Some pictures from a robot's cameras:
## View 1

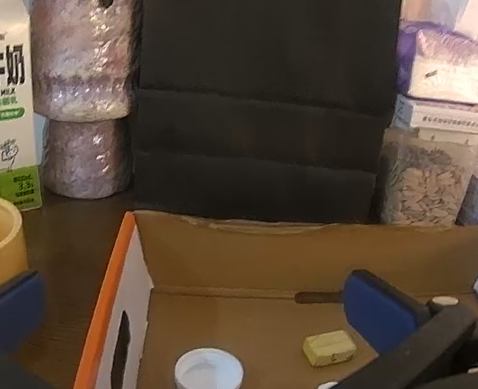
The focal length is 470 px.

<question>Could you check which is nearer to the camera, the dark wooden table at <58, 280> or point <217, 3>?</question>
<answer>dark wooden table at <58, 280></answer>
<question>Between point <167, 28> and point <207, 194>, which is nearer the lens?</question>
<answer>point <167, 28></answer>
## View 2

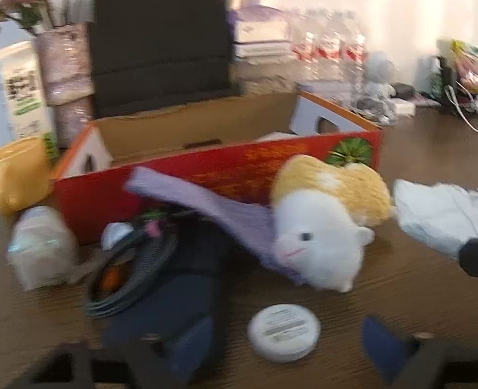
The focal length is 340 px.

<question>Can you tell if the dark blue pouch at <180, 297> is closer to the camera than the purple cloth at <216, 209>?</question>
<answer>Yes</answer>
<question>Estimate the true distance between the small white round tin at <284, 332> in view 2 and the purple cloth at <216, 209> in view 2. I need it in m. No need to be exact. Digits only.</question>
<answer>0.09</answer>
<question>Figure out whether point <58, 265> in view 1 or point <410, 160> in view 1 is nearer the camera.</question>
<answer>point <58, 265> in view 1</answer>
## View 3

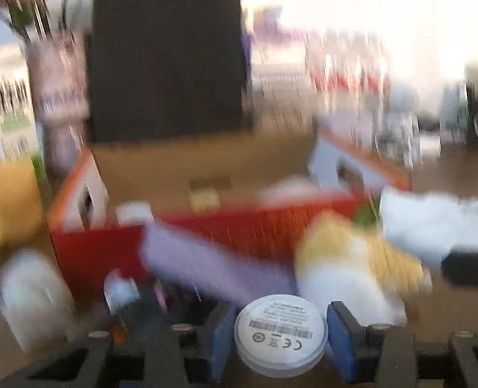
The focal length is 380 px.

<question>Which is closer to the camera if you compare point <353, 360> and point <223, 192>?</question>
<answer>point <353, 360></answer>
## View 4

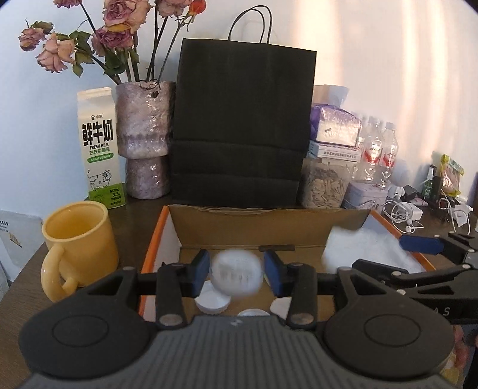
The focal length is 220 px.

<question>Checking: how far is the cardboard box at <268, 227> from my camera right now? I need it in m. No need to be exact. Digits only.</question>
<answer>0.32</answer>
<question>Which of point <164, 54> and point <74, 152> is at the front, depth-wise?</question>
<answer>point <164, 54></answer>
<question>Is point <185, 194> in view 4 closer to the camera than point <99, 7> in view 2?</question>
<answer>Yes</answer>
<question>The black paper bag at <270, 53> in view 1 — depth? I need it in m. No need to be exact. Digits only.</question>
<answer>0.44</answer>
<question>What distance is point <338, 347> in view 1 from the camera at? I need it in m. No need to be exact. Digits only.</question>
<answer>0.31</answer>
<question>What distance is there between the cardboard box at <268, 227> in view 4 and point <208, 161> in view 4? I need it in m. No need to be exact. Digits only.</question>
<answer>0.19</answer>
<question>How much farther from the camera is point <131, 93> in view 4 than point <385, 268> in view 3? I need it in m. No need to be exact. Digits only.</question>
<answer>0.08</answer>
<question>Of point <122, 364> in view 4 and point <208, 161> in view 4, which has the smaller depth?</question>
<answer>point <122, 364> in view 4</answer>
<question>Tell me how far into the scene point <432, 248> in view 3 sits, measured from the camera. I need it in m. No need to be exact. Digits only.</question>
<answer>0.16</answer>
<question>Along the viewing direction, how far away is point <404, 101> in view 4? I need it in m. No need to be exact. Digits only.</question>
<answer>0.48</answer>
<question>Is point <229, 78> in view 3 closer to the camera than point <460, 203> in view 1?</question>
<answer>No</answer>
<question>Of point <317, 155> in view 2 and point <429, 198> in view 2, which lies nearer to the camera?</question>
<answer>point <429, 198> in view 2</answer>
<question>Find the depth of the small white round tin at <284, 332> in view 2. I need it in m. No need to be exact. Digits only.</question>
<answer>0.19</answer>
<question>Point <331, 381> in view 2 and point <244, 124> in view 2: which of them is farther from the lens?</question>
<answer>point <244, 124> in view 2</answer>
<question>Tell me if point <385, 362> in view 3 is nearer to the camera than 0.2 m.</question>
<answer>Yes</answer>
